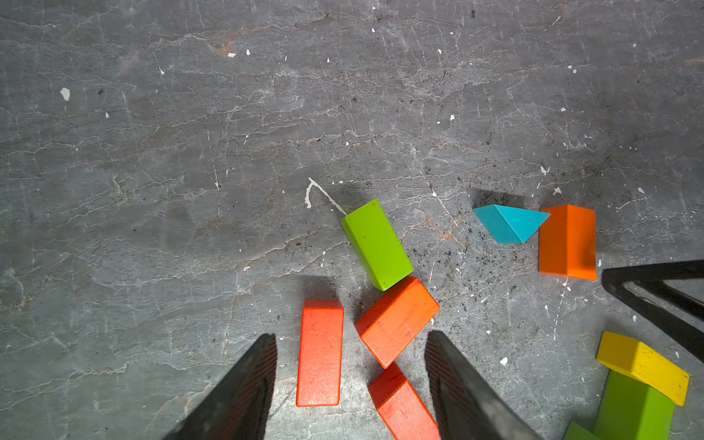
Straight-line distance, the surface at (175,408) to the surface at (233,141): 19.3 cm.
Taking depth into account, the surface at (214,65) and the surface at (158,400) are 25.1 cm apart.
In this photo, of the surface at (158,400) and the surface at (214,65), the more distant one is the surface at (214,65).
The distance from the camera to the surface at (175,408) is 17.7 cm.
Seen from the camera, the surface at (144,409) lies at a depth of 17.4 cm.
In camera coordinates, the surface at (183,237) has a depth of 19.3 cm.
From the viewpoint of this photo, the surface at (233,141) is 21.0 cm away.
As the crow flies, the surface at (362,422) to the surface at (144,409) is 15.8 cm.
